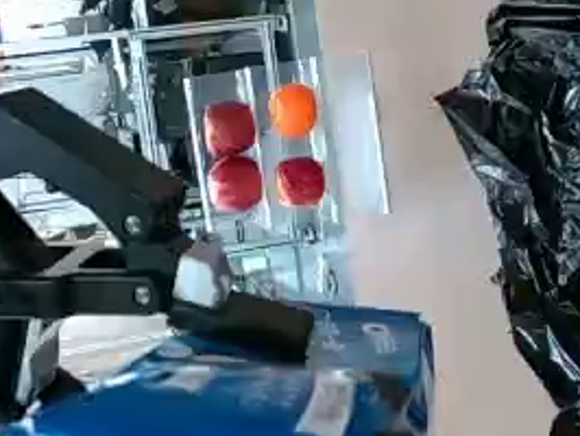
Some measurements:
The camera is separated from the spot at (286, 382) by 16.0 centimeters.
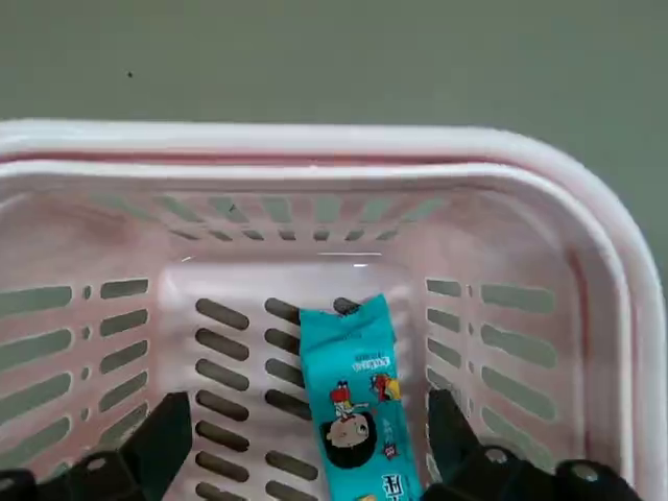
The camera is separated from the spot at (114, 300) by 18.8 centimeters.
